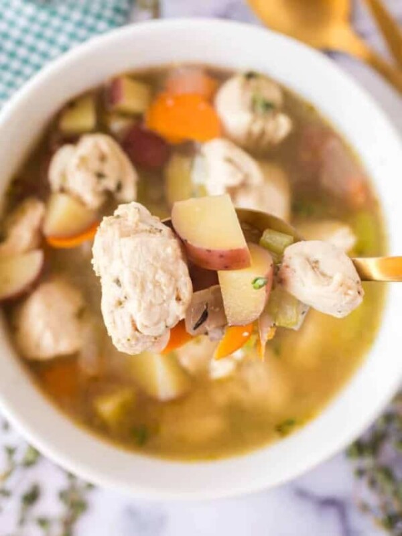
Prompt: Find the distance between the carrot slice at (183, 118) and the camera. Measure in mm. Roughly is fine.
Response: 384 mm

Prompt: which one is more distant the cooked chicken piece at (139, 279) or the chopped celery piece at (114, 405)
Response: The chopped celery piece

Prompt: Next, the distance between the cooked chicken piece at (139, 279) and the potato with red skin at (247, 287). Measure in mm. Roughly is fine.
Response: 30 mm

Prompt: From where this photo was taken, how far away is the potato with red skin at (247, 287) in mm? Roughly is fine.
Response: 280 mm

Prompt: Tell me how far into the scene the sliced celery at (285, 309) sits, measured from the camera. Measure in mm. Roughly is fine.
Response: 292 mm

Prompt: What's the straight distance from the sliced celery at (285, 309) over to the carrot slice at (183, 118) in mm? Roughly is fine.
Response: 116 mm

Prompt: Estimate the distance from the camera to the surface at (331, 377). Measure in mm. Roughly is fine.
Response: 385 mm

